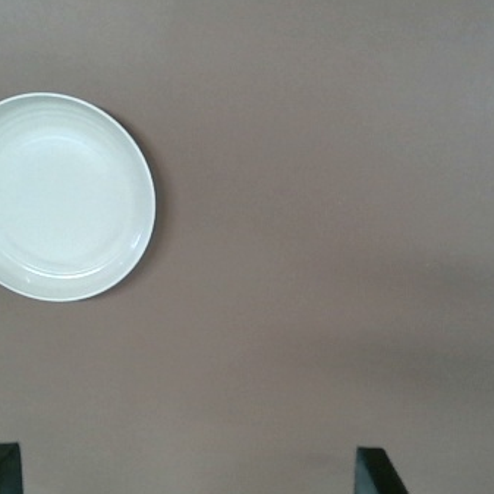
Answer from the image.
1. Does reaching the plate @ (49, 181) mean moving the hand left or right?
It's left for the plate @ (49, 181).
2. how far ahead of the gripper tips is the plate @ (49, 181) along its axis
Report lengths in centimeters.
Something like 39.7 centimeters.
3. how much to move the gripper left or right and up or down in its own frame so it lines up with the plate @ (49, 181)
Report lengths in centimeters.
Move 16.1 centimeters left and 8.4 centimeters up.
